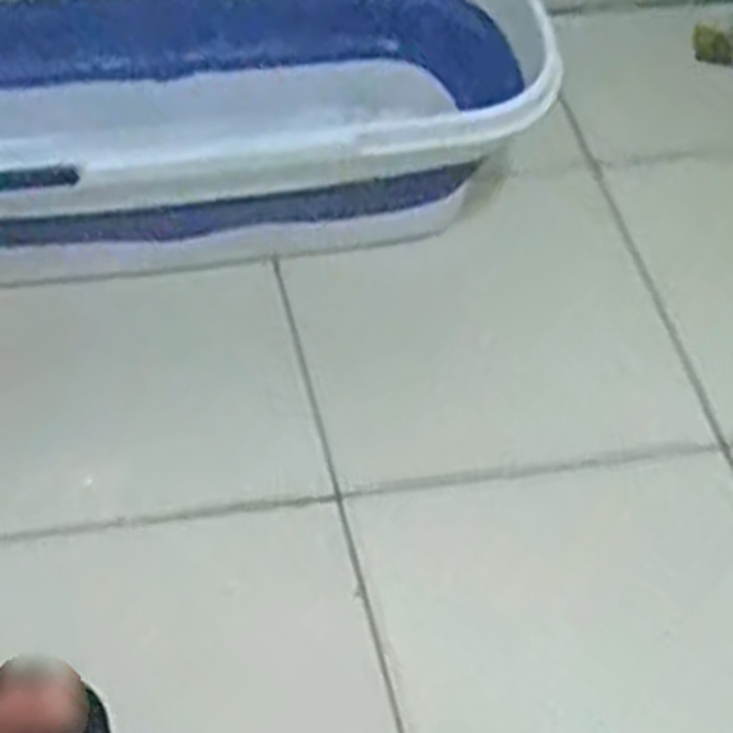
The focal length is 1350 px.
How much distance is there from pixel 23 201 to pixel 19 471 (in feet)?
0.649

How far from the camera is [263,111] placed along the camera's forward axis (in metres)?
1.095

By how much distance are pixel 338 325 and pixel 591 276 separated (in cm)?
21.6

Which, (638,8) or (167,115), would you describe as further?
(638,8)

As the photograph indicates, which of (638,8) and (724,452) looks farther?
(638,8)

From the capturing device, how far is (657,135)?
1352 mm

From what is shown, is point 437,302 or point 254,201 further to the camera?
point 437,302

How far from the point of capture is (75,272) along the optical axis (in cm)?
95.1

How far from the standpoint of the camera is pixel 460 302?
1.074 m

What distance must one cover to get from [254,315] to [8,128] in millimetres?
250

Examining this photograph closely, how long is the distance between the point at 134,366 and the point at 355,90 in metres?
0.294

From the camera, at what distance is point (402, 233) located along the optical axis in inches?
42.84

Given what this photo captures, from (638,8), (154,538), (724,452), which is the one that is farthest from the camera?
(638,8)

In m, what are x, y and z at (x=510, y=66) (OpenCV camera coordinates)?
(0.112, -0.235, 1.090)

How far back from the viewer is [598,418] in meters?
1.044

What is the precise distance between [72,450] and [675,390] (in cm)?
46.1

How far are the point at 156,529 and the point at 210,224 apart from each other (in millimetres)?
220

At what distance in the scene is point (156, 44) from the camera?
1077 mm

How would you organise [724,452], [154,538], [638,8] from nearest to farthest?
1. [154,538]
2. [724,452]
3. [638,8]

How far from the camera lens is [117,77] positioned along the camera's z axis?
1.074 metres

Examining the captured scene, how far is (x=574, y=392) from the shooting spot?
105.2cm

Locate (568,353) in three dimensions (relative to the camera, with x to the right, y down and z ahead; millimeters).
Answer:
(157, -10, 1068)

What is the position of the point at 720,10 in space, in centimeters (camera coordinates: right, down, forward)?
(33.0, -33.2, 131.8)
